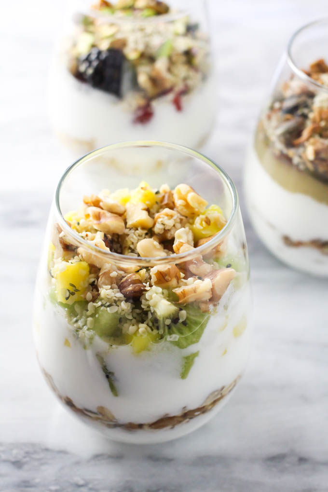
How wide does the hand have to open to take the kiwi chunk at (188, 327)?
17 millimeters

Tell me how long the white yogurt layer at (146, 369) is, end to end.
81 millimeters

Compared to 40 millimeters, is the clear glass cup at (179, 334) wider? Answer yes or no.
yes

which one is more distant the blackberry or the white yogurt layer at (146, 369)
the blackberry

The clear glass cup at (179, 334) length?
124 millimeters

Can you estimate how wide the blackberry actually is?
24 millimeters

